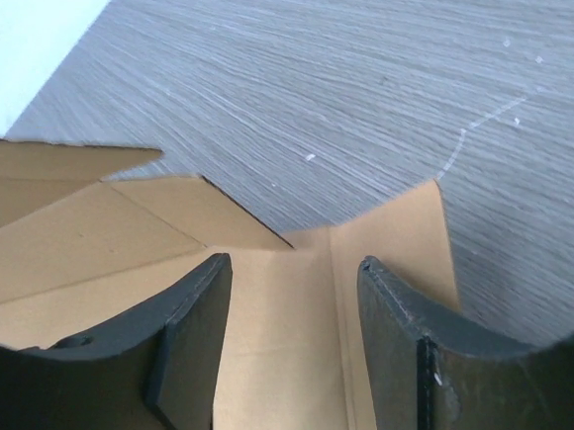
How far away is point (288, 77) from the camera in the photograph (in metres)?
0.298

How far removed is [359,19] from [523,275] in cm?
19.9

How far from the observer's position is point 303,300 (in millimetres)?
204

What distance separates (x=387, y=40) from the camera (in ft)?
0.855

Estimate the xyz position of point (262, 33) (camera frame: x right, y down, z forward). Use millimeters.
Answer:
(-19, -145, 339)

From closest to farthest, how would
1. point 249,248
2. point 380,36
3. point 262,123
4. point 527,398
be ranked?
point 527,398 → point 249,248 → point 380,36 → point 262,123

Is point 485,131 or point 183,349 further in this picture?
point 485,131

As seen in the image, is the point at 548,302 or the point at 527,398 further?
the point at 548,302

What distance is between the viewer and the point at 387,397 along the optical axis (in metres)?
0.100

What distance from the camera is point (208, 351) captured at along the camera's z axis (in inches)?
4.52

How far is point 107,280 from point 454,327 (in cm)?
22.5

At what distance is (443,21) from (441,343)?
0.227m

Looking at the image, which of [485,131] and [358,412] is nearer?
[358,412]

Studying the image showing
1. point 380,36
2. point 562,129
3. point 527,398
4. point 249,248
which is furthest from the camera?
point 380,36

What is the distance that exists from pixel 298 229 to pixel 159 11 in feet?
1.149

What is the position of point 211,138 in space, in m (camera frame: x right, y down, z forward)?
(-0.055, -0.056, 0.317)

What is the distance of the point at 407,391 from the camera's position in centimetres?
8.1

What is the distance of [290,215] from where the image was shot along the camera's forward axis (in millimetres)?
245

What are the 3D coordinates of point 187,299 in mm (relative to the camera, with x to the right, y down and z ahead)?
(-23, 20, 101)

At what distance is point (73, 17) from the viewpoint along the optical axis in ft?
2.082

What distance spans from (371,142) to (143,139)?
0.217m

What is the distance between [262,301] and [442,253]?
0.091 metres

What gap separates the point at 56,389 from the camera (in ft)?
0.160
